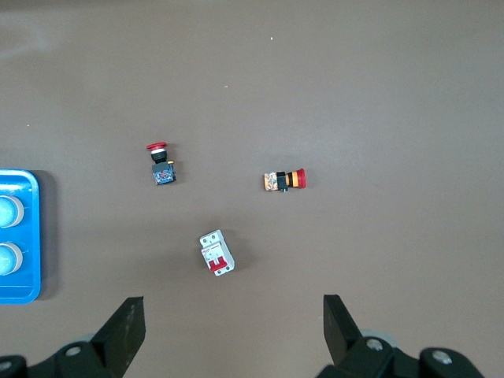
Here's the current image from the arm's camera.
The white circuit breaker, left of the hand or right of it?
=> Left
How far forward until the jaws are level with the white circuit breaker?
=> About 0.37 m
